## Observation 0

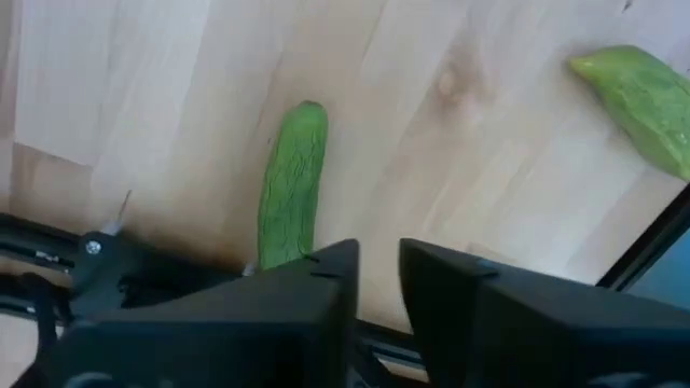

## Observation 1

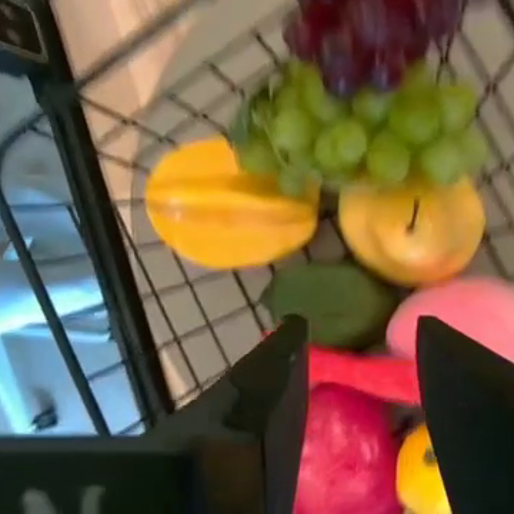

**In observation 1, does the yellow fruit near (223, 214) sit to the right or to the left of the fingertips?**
Left

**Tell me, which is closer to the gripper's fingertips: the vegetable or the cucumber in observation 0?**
The cucumber

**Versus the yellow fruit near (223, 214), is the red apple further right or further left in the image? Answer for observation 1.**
Right

